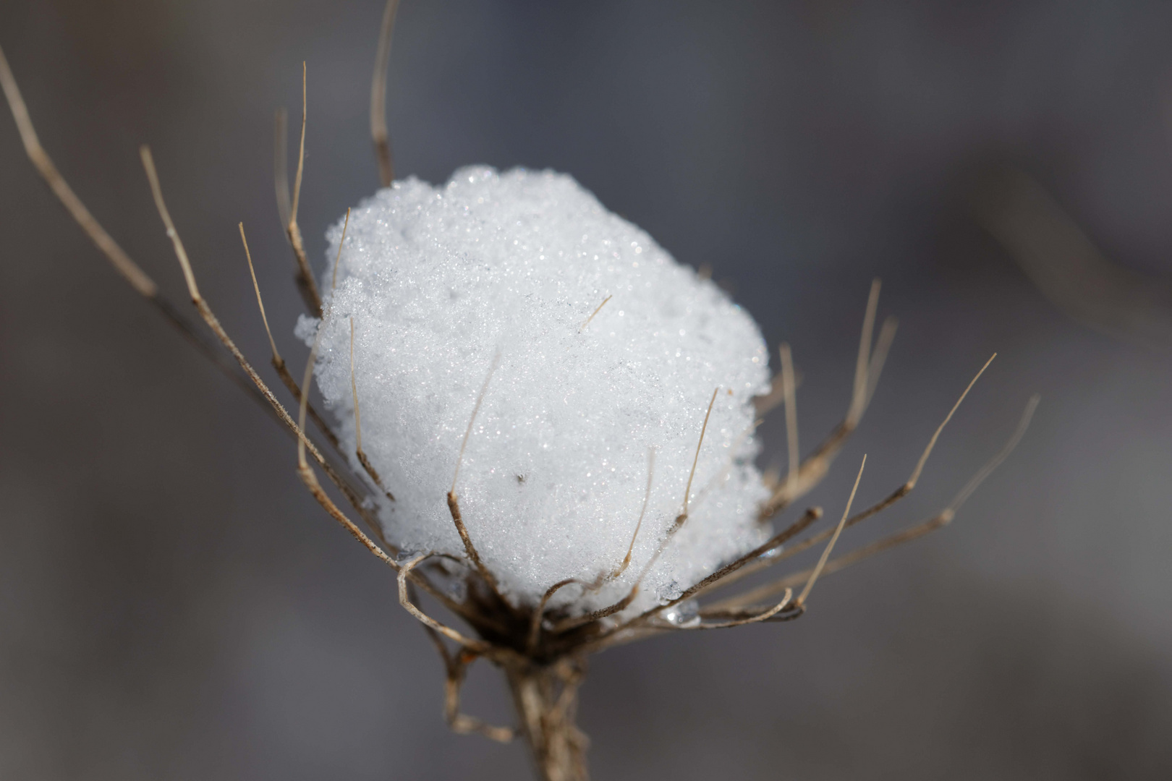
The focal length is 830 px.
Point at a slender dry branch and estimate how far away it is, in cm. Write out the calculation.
Pixel: (882, 541)
Opposite edges: (707, 616), (1037, 403)
Span in the image = √((1037 − 707)² + (616 − 403)²) = 393 px
True span ≈ 2.1 cm
Distance from the camera = focal length × true span ÷ span in the image = 830 × 2.1 ÷ 393 = 4.4 cm
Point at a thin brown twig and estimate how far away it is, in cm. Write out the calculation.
Pixel: (249, 366)
Opposite edges: (139, 149), (385, 560)
Span in the image = √((385 − 139)² + (560 − 149)²) = 479 px
True span ≈ 2.1 cm
Distance from the camera = focal length × true span ÷ span in the image = 830 × 2.1 ÷ 479 = 3.6 cm
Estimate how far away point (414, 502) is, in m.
0.039
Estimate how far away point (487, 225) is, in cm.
4.0
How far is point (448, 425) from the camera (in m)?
0.036
